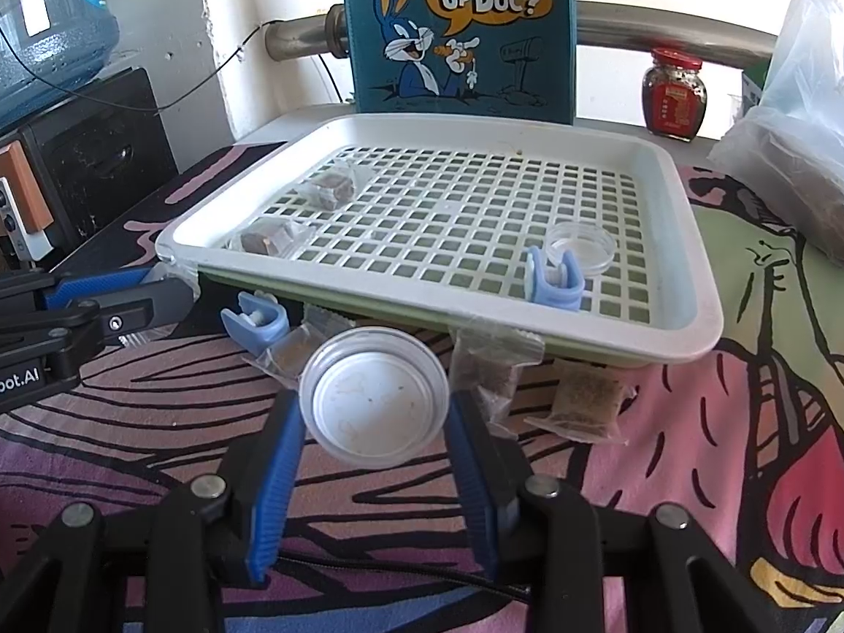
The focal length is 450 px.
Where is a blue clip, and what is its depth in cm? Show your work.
Pixel: (261, 323)
Endpoints: (235, 341), (274, 302)
Apparent size = √((274 - 235)² + (341 - 302)²) = 55 px
Real size ≈ 2.8 cm
Distance = focal length × real size / apparent size = 450 × 2.8 / 55 = 22.9 cm
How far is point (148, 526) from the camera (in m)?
0.068
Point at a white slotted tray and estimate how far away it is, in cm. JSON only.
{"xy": [431, 242], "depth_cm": 26.5}
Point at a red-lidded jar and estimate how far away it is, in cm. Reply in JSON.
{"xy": [674, 90], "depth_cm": 37.9}
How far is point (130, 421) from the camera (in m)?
0.190
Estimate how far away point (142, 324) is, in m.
0.156
